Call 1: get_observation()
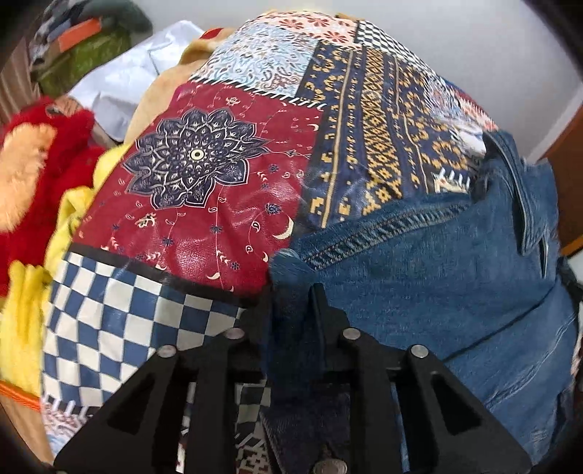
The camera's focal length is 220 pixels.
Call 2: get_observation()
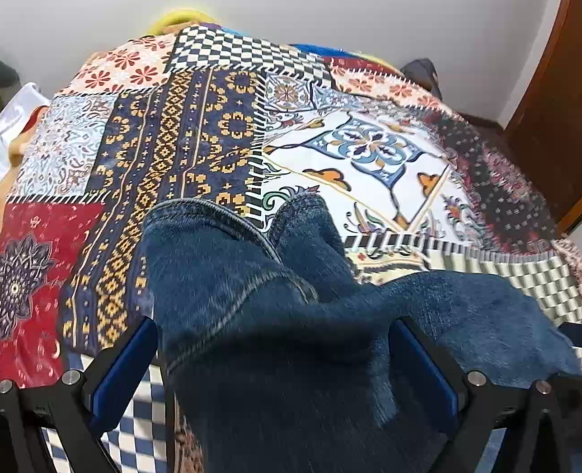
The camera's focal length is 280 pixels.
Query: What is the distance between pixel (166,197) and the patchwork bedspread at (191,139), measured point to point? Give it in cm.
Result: Approximately 8.2 cm
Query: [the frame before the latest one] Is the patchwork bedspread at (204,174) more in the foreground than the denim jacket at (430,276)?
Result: No
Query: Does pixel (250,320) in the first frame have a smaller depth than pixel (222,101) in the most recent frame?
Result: Yes
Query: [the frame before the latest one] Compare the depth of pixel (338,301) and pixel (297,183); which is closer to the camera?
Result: Pixel (338,301)
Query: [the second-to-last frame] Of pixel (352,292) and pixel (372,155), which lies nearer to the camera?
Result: Pixel (352,292)
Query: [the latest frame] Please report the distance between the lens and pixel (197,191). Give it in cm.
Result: Approximately 21.6 cm
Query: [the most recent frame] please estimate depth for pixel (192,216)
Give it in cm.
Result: Approximately 12.0 cm
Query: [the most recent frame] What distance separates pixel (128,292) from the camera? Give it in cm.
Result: Approximately 16.1 cm
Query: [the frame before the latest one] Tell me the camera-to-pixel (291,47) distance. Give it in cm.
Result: Approximately 22.6 cm
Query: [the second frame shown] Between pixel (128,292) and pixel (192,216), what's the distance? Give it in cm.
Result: Approximately 8.9 cm
